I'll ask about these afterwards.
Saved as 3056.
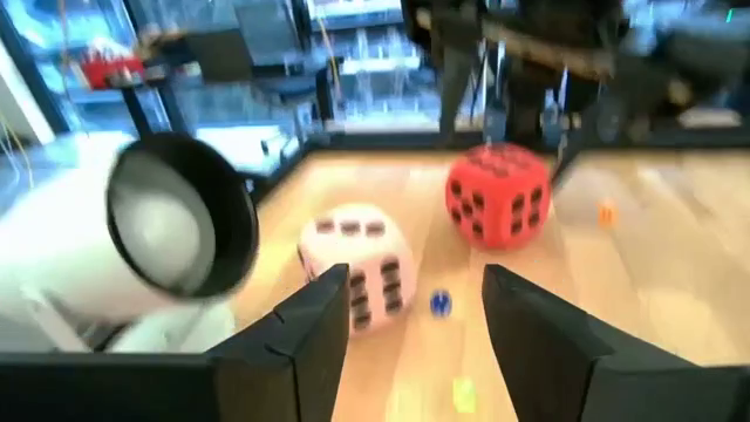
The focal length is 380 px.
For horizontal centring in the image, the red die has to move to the left.
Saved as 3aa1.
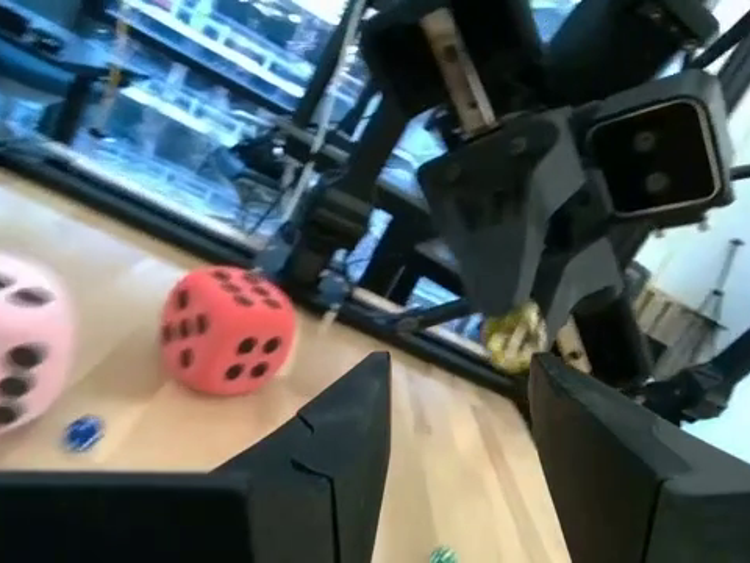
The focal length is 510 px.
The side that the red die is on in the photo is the left.
